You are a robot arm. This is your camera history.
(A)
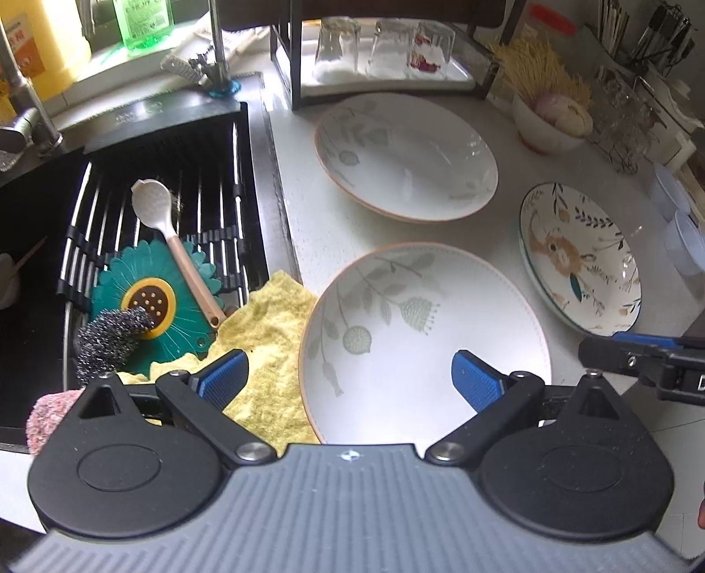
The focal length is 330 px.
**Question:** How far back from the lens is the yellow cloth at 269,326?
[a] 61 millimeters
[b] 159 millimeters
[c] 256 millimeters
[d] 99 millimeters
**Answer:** c

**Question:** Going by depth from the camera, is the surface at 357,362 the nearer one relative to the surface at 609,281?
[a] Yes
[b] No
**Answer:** a

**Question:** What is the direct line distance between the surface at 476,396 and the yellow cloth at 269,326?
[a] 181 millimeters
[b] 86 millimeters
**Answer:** a

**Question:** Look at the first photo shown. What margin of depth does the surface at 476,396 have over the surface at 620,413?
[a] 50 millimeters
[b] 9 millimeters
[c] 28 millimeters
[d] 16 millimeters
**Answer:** a

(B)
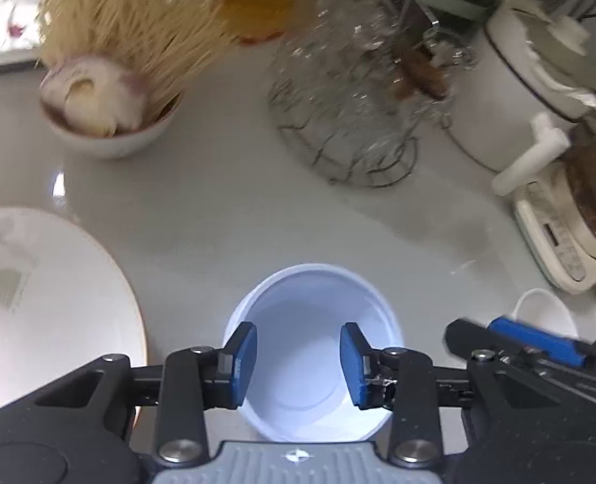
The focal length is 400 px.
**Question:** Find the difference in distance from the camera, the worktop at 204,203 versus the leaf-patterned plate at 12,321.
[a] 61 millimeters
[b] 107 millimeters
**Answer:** b

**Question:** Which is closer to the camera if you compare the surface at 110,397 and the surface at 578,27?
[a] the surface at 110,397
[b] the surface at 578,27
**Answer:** a

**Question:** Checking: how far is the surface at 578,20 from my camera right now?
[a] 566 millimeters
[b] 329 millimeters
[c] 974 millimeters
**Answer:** a

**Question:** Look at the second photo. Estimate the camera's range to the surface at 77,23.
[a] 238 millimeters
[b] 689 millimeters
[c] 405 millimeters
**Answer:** a

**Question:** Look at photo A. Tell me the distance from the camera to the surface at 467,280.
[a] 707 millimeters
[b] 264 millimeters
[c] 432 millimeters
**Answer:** b

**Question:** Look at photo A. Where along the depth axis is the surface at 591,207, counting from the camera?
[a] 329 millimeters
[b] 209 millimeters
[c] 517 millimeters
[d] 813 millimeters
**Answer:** a

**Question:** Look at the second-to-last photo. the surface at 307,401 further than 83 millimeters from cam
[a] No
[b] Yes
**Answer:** b

